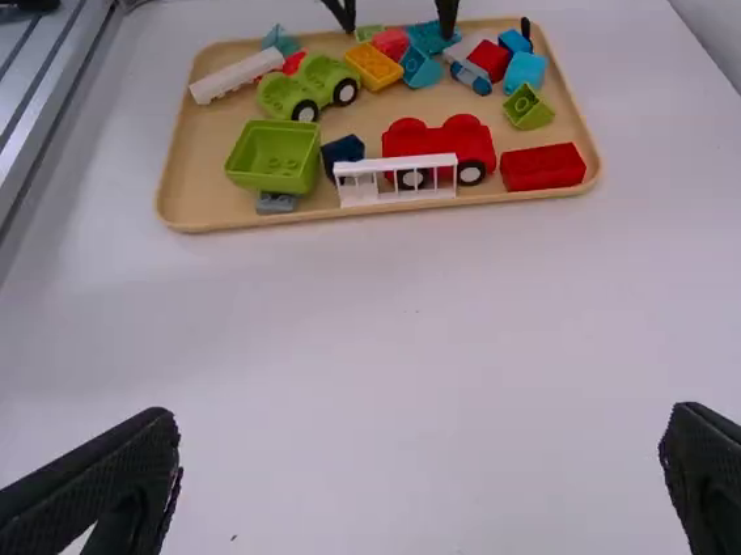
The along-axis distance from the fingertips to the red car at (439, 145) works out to 35 centimeters.
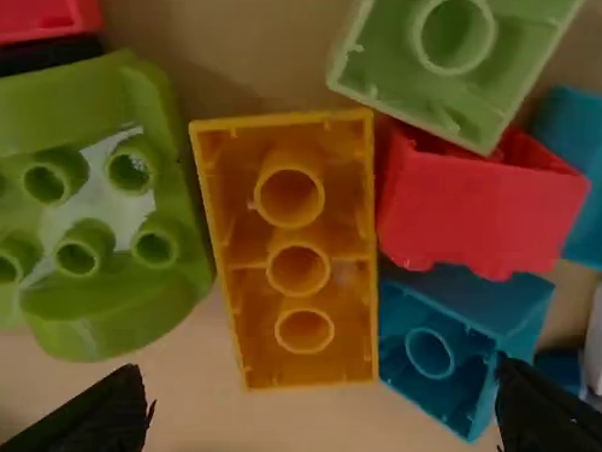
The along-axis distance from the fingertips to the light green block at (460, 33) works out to 2 centimeters.
